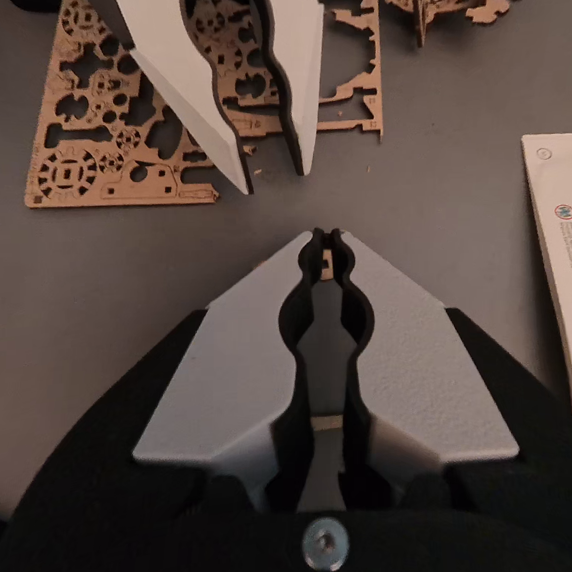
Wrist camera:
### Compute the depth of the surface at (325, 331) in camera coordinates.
around 6.7 in

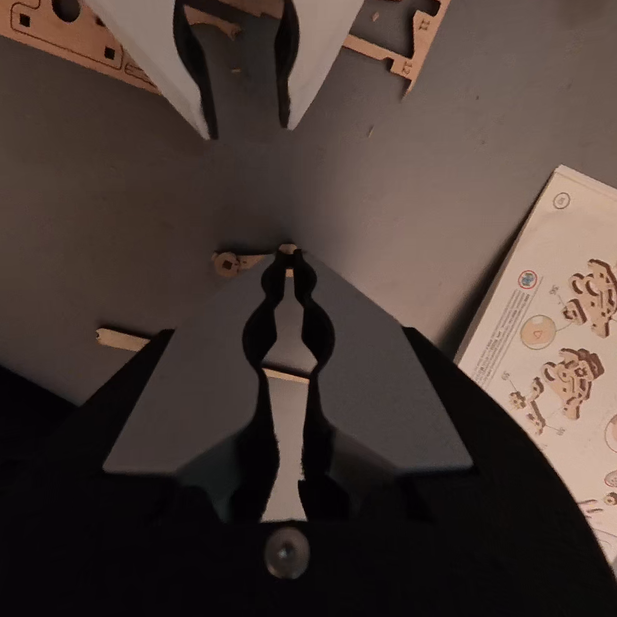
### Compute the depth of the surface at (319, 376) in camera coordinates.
around 3.3 in

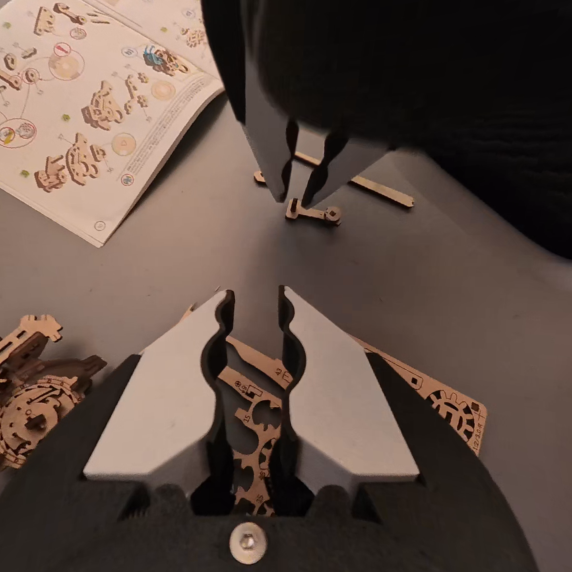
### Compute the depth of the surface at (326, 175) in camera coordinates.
around 6.7 in

